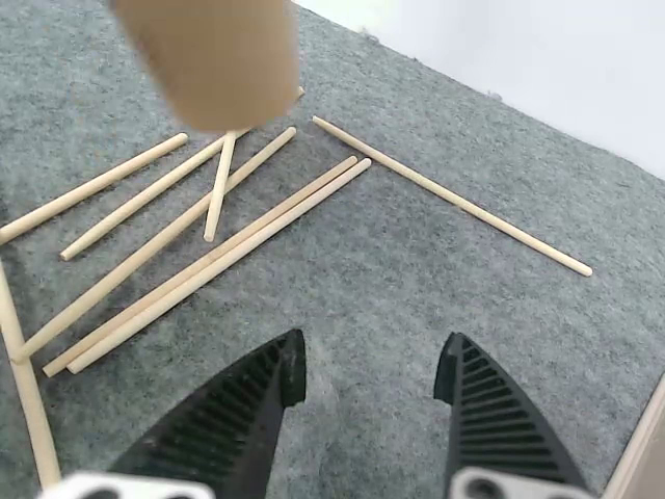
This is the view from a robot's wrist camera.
* **the surface at (25, 141) → the surface at (293, 464) length (mm):** 206
* **the surface at (342, 454) → the surface at (586, 418) length (mm):** 125
* **the surface at (117, 345) → the surface at (482, 128) length (mm):** 288
* **further back: the surface at (342, 454) or the surface at (482, 128):** surface at (482, 128)
* **camera proximity the surface at (293, 464) vs the surface at (586, 418):** surface at (293, 464)
* **the surface at (25, 141) range from camera (mm):** 243
